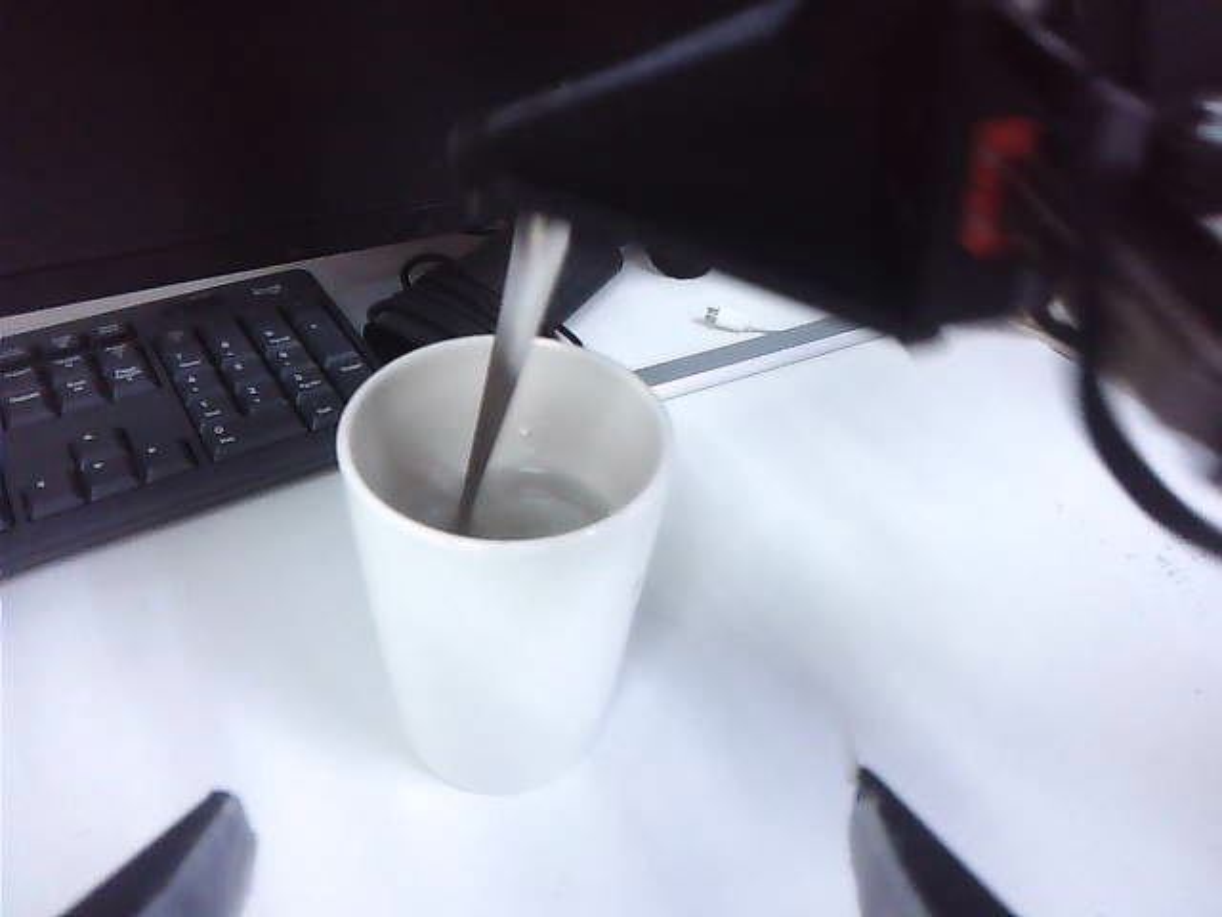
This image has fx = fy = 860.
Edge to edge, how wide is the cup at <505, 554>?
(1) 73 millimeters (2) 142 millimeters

(1)

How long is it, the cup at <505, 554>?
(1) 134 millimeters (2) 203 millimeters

(1)

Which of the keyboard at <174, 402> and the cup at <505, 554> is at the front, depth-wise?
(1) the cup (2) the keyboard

(1)

